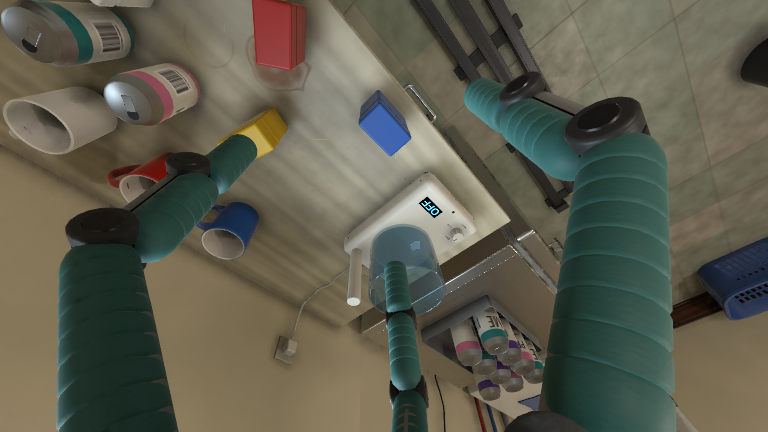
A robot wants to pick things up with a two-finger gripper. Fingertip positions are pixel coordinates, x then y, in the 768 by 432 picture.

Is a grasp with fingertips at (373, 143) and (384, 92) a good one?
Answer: Yes

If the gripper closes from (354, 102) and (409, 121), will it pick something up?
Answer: No

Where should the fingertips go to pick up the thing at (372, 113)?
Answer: [[364, 143], [404, 102]]

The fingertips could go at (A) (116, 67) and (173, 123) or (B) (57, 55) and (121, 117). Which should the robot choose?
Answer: A

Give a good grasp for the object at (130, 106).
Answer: [[121, 62], [169, 127]]

